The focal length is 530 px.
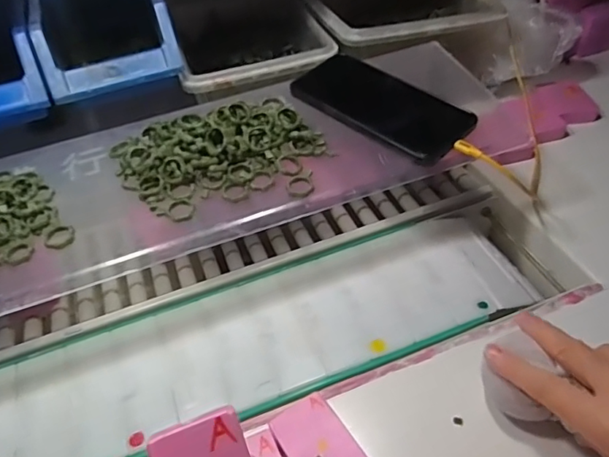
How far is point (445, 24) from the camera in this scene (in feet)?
1.812

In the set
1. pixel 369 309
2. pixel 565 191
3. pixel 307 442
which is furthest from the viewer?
pixel 565 191

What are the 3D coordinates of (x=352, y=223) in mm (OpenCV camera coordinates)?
(48, -5, 525)

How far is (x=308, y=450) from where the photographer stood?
0.353 metres

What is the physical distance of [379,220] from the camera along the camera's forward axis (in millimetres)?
517

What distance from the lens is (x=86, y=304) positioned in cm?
47.8

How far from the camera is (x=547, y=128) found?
582 millimetres

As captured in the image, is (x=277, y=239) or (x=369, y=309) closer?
(x=369, y=309)

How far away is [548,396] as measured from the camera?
1.049ft

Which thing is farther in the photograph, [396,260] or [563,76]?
[563,76]

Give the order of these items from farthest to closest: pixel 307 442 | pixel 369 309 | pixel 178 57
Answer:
pixel 178 57
pixel 369 309
pixel 307 442

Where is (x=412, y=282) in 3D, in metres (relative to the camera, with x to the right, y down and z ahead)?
(0.093, 0.047, 0.451)

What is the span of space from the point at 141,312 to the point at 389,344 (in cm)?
21.7

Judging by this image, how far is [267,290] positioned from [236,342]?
0.058 meters

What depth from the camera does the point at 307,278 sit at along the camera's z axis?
1.545 feet

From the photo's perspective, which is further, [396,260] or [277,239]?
[277,239]

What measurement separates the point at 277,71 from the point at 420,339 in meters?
0.285

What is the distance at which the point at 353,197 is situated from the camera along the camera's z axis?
1.353ft

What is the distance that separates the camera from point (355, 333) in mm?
424

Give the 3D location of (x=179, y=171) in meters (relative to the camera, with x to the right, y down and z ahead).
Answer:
(-0.098, -0.045, 0.413)

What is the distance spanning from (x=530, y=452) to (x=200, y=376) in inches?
9.48

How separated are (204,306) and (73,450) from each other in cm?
14.4

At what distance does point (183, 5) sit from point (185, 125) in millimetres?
301
